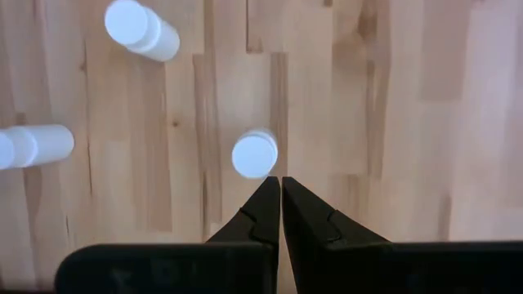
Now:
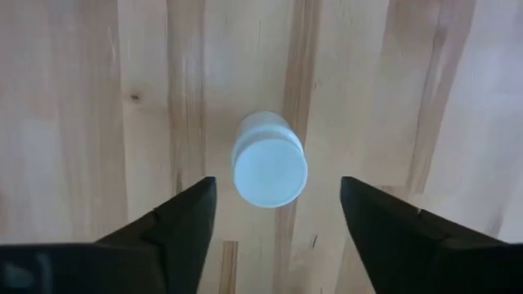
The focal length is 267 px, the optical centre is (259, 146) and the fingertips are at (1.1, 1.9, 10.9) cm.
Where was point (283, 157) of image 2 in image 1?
[260, 148]
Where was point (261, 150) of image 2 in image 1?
[246, 144]
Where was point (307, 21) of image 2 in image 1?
[280, 68]
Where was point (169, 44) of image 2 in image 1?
[195, 90]
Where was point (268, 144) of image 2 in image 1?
[250, 140]
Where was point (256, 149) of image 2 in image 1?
[243, 143]
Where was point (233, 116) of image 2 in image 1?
[237, 131]
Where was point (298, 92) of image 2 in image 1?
[279, 112]
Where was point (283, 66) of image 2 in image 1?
[268, 96]
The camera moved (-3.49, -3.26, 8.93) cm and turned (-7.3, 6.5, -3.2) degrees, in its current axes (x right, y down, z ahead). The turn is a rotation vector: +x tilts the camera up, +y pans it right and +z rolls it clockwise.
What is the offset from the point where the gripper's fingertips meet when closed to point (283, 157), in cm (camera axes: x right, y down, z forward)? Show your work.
In image 1: (260, 148)
Lens distortion: small
Corrected for the turn = (260, 148) rotated by (7.3, -6.5, 3.2) degrees = (230, 113)
Parallax in x = 230 - 283 = -53 px
Pixels from centre = 230 - 259 = -29 px
Depth = (focal length * move right - pixels from centre * move ahead) / parallax = (267 * (-3.49) - (-29) * 8.93) / (-53) = (-931.83 - (-258.97)) / (-53) = -672.86 / (-53) = 12.7 cm
Right of the camera = (x - centre x) * depth / focal length = (283 - 259) * 12.7 / 267 = 1.1 cm
Down from the camera = (y - centre y) * depth / focal length = (157 - 146) * 12.7 / 267 = 0.5 cm
Offset = (right, down, depth) - fingertips = (1.1, 0.5, 12.7) - (1.1, 1.9, 10.9) = (0.0, -1.4, 1.8) cm
Between the fingers? no
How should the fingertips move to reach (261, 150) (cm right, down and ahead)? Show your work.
In image 1: (246, 144)
Lens distortion: small
Corrected for the turn = (246, 144) rotated by (7.3, -6.5, 3.2) degrees = (216, 108)
Parallax in x = 216 - 261 = -45 px
Pixels from centre = 216 - 259 = -43 px
Depth = (focal length * move right - pixels from centre * move ahead) / parallax = (267 * (-3.49) - (-43) * 8.93) / (-45) = (-931.83 - (-383.99)) / (-45) = -547.84 / (-45) = 12.2 cm
Right of the camera = (x - centre x) * depth / focal length = (261 - 259) * 12.2 / 267 = 0.1 cm
Down from the camera = (y - centre y) * depth / focal length = (150 - 146) * 12.2 / 267 = 0.2 cm
Offset = (right, down, depth) - fingertips = (0.1, 0.2, 12.2) - (1.1, 1.9, 10.9) = (-1.0, -1.7, 1.3) cm
Between the fingers? no
